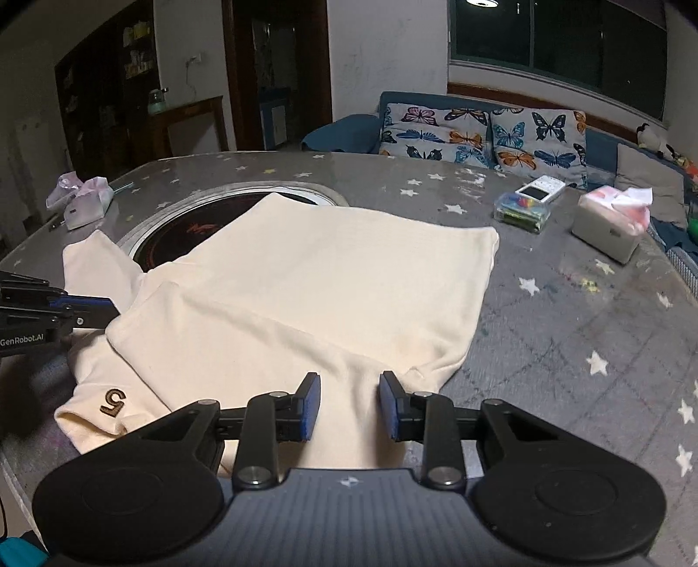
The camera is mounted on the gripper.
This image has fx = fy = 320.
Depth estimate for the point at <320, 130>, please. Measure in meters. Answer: 1.394 m
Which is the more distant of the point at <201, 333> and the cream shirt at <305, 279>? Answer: the cream shirt at <305, 279>
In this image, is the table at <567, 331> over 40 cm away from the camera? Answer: nope
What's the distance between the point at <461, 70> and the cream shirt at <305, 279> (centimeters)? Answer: 245.0 cm
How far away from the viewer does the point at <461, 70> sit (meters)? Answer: 1.829 m
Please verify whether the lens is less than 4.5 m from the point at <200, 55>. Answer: yep
